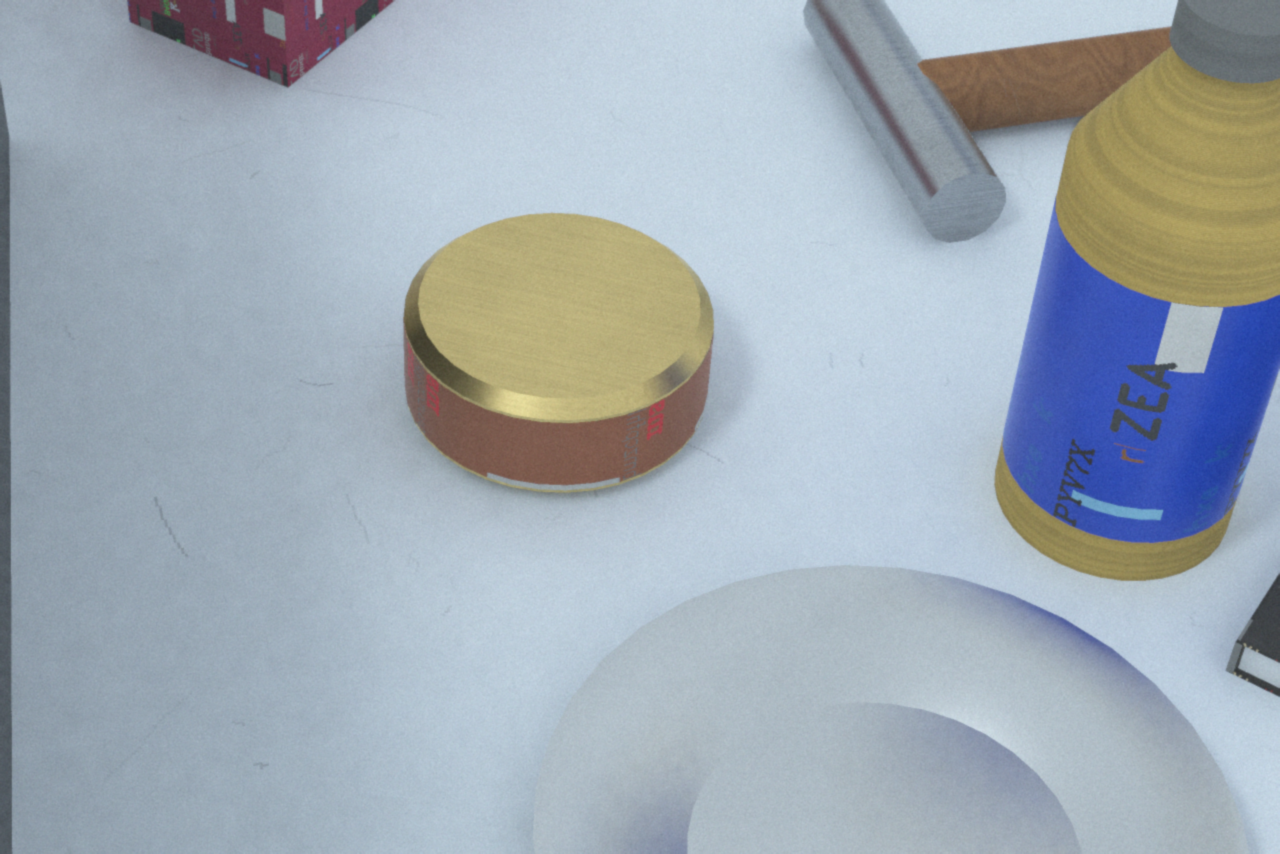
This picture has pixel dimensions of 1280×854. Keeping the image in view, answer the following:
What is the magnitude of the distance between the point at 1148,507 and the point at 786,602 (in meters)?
0.10

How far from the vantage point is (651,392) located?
2.071 feet

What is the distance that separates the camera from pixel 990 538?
2.116ft

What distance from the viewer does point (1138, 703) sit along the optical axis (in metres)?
0.59

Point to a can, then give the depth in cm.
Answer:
(557,352), 63.7 cm

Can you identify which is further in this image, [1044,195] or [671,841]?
[1044,195]

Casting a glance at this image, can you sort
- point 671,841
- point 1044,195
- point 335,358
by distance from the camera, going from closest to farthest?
point 671,841 → point 335,358 → point 1044,195

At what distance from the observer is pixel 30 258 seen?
2.317ft

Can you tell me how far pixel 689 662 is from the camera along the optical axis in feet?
1.94

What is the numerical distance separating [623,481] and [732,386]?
0.179 ft

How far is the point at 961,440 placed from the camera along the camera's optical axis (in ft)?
2.20

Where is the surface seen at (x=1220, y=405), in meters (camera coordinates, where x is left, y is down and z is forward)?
(-0.144, -0.005, 0.594)

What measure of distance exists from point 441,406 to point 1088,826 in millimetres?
201

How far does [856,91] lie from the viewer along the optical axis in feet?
2.50

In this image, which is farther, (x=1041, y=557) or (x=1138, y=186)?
(x=1041, y=557)

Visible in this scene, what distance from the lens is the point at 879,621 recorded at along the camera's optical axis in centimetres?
60.5

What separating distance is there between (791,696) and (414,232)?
21.0 cm

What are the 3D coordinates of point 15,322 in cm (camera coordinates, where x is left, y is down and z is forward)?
(17.9, -3.0, 68.6)
